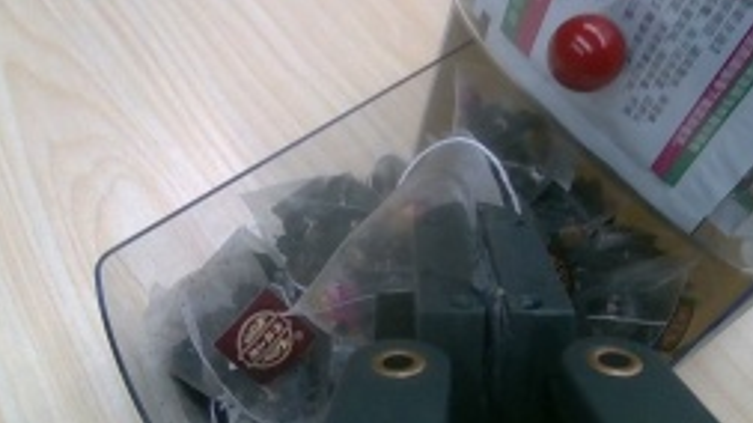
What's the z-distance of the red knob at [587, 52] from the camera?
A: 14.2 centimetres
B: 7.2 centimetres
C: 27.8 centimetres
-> A
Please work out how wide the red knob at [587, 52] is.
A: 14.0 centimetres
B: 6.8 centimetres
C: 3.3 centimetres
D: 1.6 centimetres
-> D
